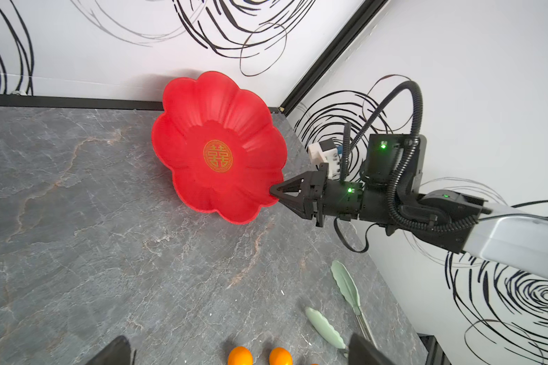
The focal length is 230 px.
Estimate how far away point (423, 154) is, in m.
0.320
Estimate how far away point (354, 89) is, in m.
0.615
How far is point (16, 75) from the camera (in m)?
0.322
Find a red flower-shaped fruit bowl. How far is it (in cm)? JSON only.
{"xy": [219, 145], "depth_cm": 43.4}
